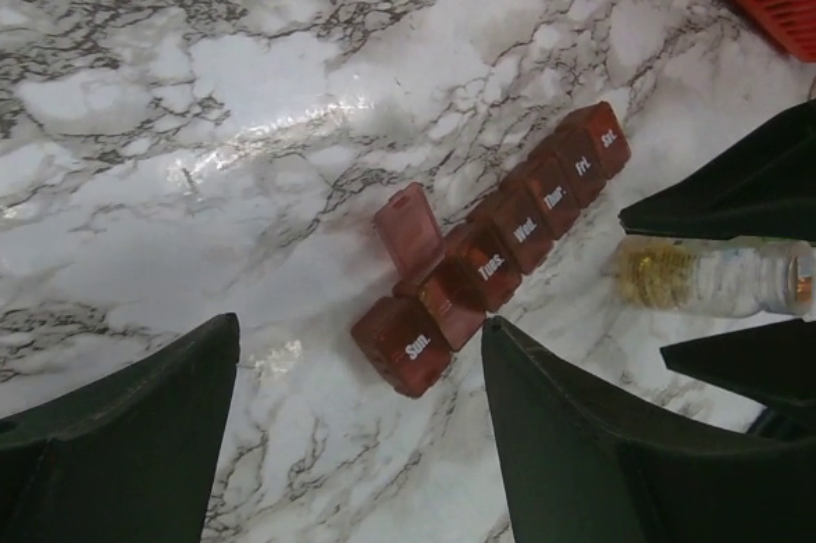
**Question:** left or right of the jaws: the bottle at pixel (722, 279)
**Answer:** Right

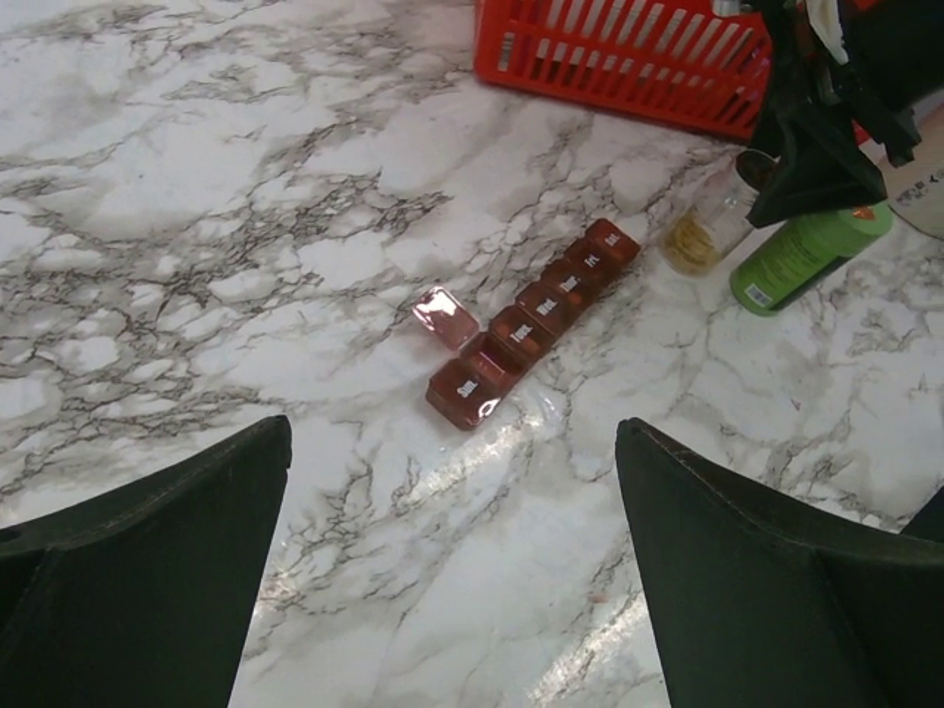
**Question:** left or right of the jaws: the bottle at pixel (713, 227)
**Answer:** Right

